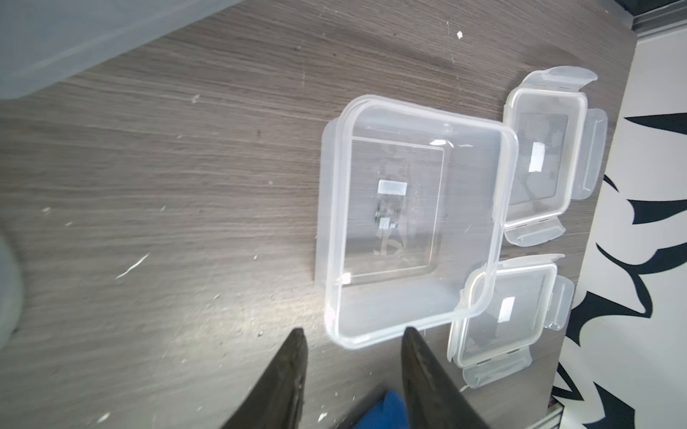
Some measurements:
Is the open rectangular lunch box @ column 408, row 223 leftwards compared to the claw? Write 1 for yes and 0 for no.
0
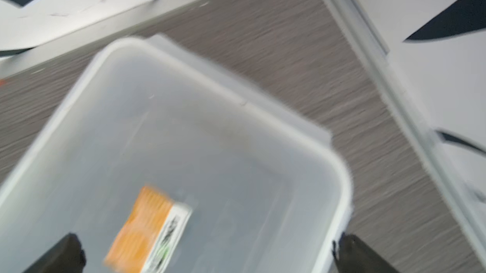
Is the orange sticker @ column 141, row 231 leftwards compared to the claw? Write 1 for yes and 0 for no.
1
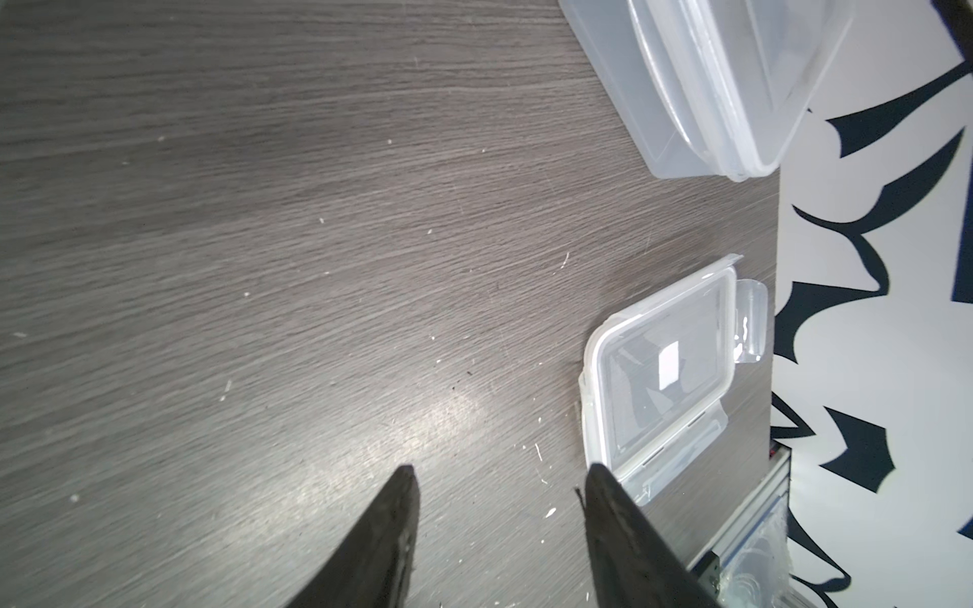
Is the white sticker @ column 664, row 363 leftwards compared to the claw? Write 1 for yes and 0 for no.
0
